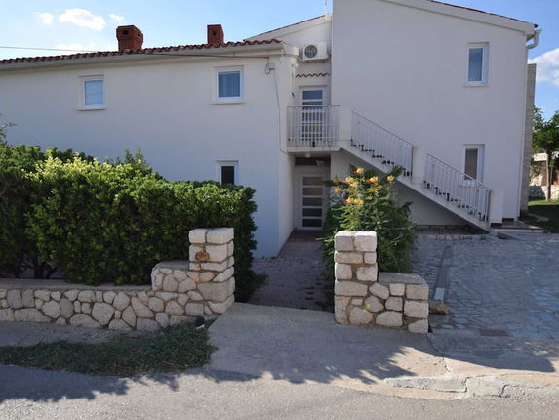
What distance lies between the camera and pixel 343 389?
11.9 ft

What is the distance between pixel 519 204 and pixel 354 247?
415 inches

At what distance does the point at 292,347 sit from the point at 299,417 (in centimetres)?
114

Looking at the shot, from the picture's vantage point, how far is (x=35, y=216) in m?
5.43

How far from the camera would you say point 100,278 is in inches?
217

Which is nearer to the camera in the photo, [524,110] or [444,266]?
[444,266]

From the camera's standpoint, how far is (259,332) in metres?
4.66

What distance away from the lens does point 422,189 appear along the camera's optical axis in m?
11.5

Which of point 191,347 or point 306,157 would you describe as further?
point 306,157

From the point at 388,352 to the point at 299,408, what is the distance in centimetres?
138

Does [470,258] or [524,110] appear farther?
[524,110]

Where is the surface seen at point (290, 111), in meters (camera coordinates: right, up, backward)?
(0.28, 2.63, -11.16)

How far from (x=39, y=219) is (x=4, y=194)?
0.74 meters

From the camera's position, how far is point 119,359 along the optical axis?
415cm

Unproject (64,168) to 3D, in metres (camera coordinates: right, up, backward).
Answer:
(-2.93, 0.57, -5.51)

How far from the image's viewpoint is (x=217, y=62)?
10002 mm

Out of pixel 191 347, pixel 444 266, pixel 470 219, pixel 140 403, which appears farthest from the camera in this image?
pixel 470 219

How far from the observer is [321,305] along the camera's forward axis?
6522 mm

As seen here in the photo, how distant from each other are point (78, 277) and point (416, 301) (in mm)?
4348

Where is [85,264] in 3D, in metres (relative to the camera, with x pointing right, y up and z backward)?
(-2.64, -0.74, -5.50)

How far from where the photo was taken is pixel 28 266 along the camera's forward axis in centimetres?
613

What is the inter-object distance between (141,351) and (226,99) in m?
7.24

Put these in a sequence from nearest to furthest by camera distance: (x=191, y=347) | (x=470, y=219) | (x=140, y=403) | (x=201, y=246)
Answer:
(x=140, y=403)
(x=191, y=347)
(x=201, y=246)
(x=470, y=219)
